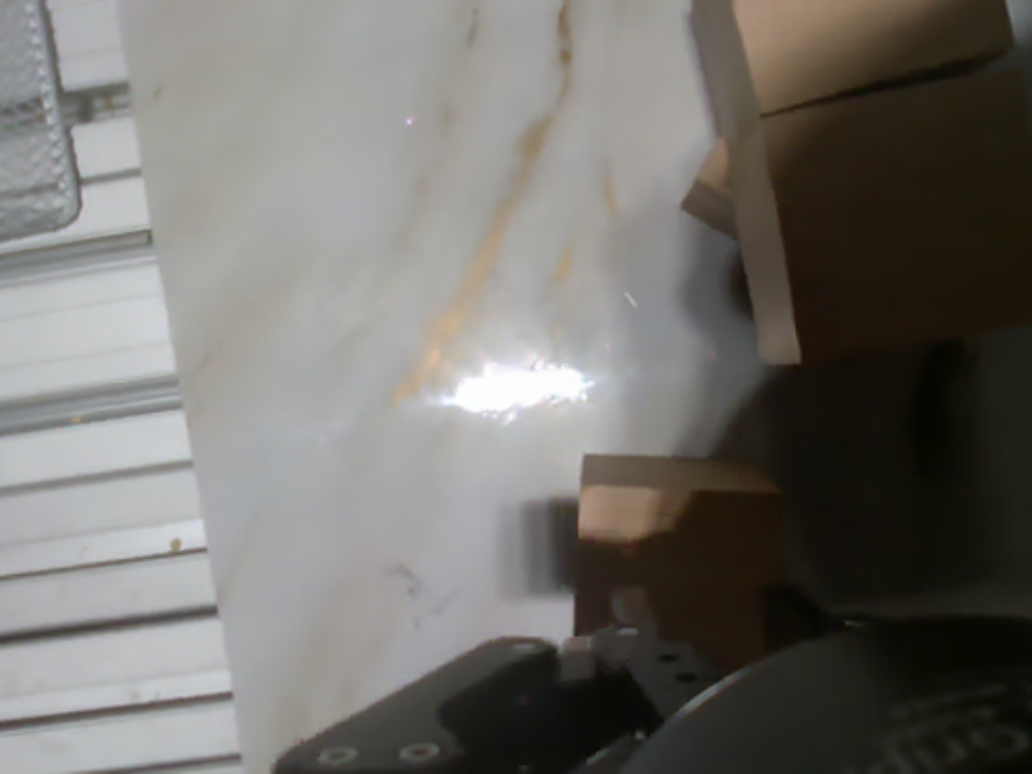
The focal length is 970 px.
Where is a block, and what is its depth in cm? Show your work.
Location: (678, 514)
Edge pixels: (576, 555), (782, 569)
Apparent size = √((782 − 576)² + (569 − 555)²) = 206 px
Actual size ≈ 5.1 cm
Depth = focal length × actual size / apparent size = 970 × 5.1 / 206 = 24.0 cm
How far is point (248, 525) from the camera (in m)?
0.298
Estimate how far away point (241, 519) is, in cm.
29.8
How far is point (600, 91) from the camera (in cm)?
28.6
